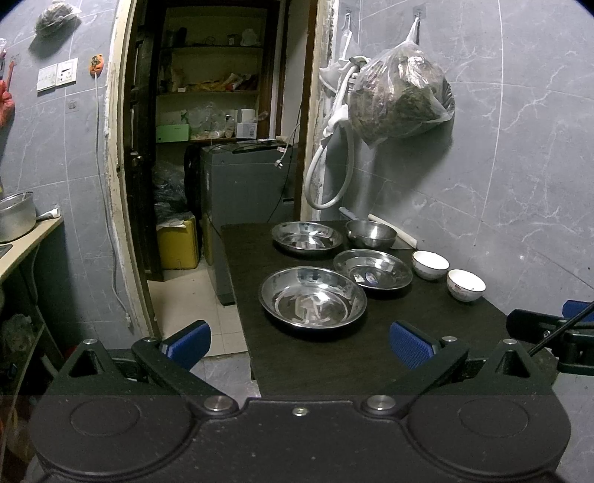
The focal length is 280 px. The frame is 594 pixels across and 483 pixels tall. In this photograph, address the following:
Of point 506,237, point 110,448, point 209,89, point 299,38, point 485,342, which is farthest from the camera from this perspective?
point 209,89

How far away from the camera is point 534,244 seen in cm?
37.0

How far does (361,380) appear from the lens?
309mm

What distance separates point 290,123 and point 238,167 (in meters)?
0.64

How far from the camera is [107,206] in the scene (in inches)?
29.89

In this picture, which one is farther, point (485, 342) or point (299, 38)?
point (299, 38)

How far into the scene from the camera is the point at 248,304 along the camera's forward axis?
1.414 feet

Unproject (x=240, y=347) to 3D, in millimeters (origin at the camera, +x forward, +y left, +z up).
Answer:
(1300, 298, -443)

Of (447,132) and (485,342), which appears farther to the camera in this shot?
(447,132)

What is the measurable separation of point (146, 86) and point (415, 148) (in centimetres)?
146.7

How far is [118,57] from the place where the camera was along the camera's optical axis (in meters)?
0.56

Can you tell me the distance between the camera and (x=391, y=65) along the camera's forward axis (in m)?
0.50

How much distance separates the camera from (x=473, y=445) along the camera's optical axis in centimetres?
3.8

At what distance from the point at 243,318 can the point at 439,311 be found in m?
0.34

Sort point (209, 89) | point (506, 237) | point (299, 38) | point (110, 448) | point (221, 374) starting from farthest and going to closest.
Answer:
point (209, 89), point (299, 38), point (221, 374), point (506, 237), point (110, 448)

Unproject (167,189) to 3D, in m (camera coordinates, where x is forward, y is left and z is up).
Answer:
(1.598, 0.854, 0.442)

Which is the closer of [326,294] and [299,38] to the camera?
[326,294]

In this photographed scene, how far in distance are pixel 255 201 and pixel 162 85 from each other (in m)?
1.27

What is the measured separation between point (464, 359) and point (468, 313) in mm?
448

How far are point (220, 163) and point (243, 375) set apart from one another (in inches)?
37.95

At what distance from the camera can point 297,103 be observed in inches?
56.94

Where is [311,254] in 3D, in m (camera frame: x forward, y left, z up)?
(0.578, -0.023, 0.008)

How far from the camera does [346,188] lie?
37.26 inches
